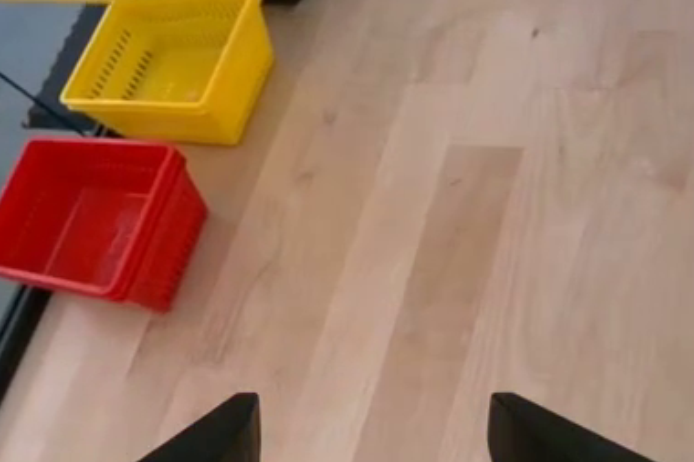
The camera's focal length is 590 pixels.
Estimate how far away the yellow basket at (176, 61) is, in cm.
49.2
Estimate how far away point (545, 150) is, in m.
0.367
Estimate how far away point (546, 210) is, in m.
0.353
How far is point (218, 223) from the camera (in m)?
0.450
